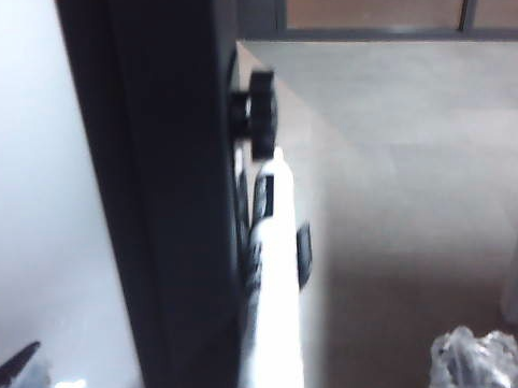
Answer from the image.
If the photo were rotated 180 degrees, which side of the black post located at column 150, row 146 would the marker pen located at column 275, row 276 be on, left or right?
Left
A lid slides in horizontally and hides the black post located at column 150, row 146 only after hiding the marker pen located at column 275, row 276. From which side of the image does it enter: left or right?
Right
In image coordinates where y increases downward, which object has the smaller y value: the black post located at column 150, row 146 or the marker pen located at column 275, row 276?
The black post
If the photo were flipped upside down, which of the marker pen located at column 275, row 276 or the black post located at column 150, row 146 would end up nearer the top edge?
The marker pen
